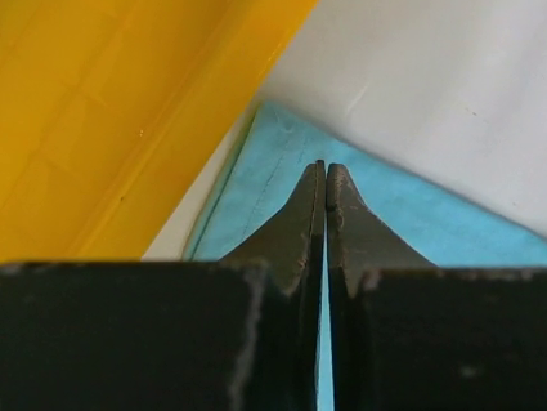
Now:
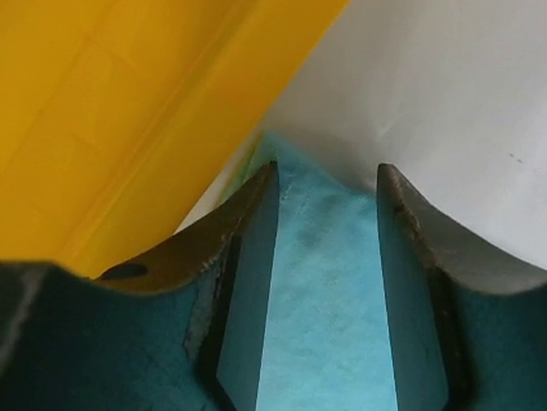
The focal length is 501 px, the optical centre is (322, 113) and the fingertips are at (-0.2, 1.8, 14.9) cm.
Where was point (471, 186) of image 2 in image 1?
[434, 130]
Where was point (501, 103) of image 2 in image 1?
[455, 65]
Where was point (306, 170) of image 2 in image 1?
[301, 127]
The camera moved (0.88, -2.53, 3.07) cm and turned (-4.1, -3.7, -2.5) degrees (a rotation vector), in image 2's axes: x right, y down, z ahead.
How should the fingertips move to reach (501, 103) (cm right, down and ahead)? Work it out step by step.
Same point in image 1: (455, 65)
Lens distortion: small
With the camera's turn undone = (455, 65) rotated by (4.1, 3.7, 2.5) degrees = (495, 34)
Disparity in y = 34 − 103 = -69 px
Pixels from centre = 34 − 113 = -79 px
Depth = (focal length × move down − pixels from centre × move ahead) / disparity = (501 × (-2.53) − (-79) × 3.07) / (-69) = (-1267.53 − (-242.53)) / (-69) = -1025 / (-69) = 14.9 cm
Right of the camera = (x − centre x) × depth / focal length = (501 − 322) × 14.9 / 501 = 5.3 cm
Down from the camera = (y − centre y) × depth / focal length = (103 − 113) × 14.9 / 501 = -0.3 cm
Offset = (right, down, depth) − fingertips = (5.3, -0.3, 14.9) − (-0.2, 1.8, 14.9) = (5.5, -2.1, 0.0) cm
Would closing now pinch that exact spot? no
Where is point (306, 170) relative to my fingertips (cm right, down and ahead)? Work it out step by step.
Same point in image 1: (301, 127)
Lens distortion: small
With the camera's turn undone = (301, 127) rotated by (4.1, 3.7, 2.5) degrees = (334, 91)
Disparity in y = 91 − 170 = -79 px
Pixels from centre = 91 − 113 = -22 px
Depth = (focal length × move down − pixels from centre × move ahead) / disparity = (501 × (-2.53) − (-22) × 3.07) / (-79) = (-1267.53 − (-67.54)) / (-79) = -1199.99 / (-79) = 15.2 cm
Right of the camera = (x − centre x) × depth / focal length = (306 − 322) × 15.2 / 501 = -0.5 cm
Down from the camera = (y − centre y) × depth / focal length = (170 − 113) × 15.2 / 501 = 1.7 cm
Offset = (right, down, depth) − fingertips = (-0.5, 1.7, 15.2) − (-0.2, 1.8, 14.9) = (-0.3, -0.1, 0.3) cm
Would closing now pinch that exact spot? yes
